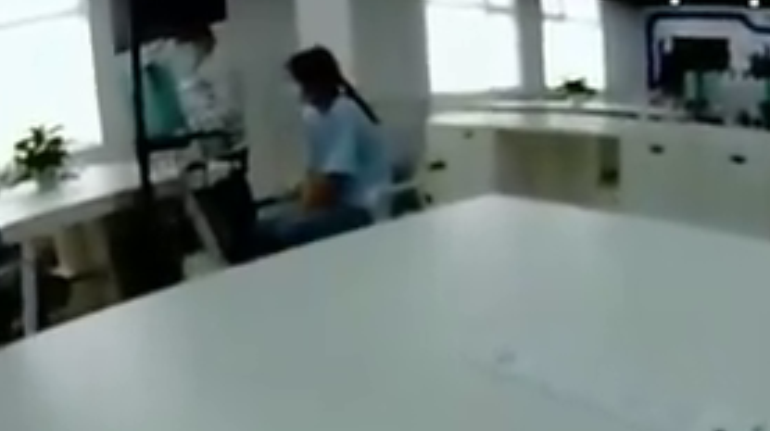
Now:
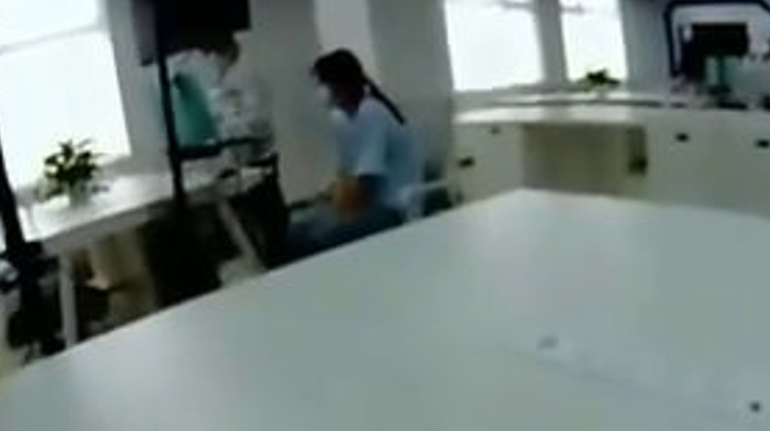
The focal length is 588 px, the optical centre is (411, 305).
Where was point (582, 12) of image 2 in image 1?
[564, 20]
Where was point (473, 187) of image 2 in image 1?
[443, 190]
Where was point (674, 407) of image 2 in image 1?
out of view
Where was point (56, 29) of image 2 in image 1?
[37, 12]
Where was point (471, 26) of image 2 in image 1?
[451, 29]
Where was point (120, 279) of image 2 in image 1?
[84, 269]
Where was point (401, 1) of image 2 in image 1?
[382, 0]
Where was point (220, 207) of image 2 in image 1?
[186, 200]
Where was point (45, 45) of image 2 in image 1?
[24, 28]
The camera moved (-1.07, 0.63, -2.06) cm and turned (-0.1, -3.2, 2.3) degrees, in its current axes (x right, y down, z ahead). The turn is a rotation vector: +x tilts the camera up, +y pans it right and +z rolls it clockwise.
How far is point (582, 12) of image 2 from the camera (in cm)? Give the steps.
Match in image 1: (564, 20)
Lens distortion: too large to triangulate
Estimated depth ≈ 523.1 cm
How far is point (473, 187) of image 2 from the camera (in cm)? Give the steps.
Match in image 1: (443, 190)
Lens distortion: small
With the camera's turn undone = (443, 190) rotated by (0.1, 3.2, -2.3) degrees = (471, 187)
Disparity in x = 471 - 473 = -2 px, too small to triangulate
Estimated depth ≈ 343.1 cm
